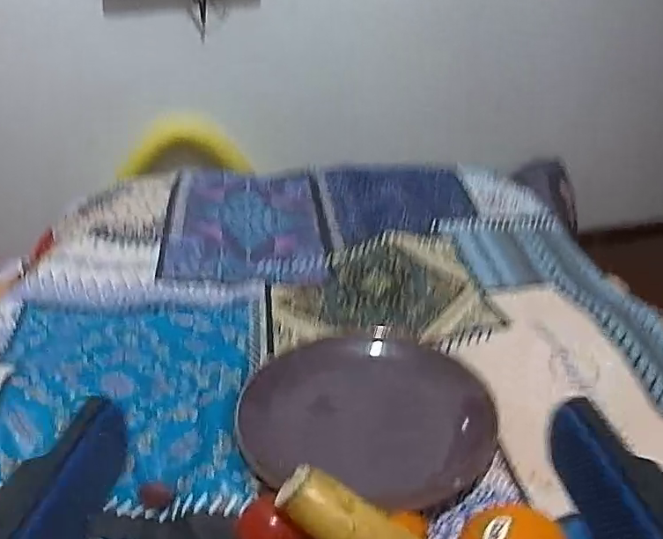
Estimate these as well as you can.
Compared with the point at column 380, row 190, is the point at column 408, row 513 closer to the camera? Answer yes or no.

yes

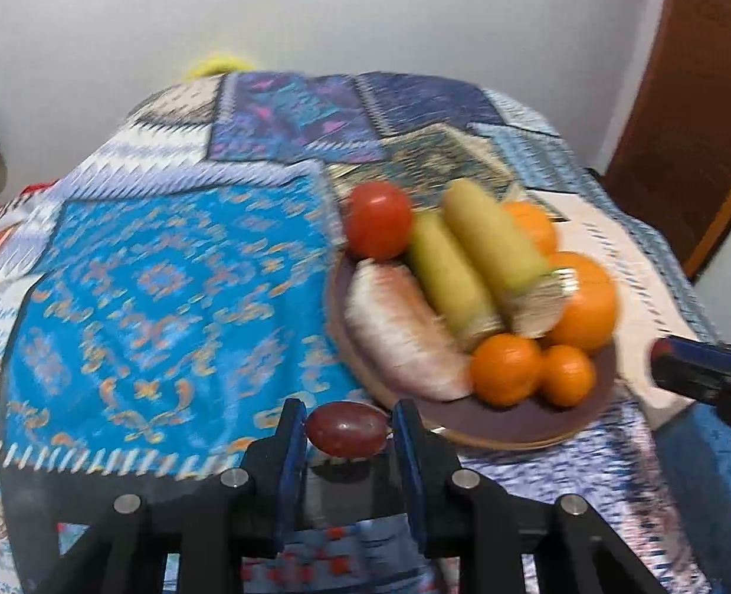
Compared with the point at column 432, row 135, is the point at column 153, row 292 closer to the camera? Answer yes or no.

yes

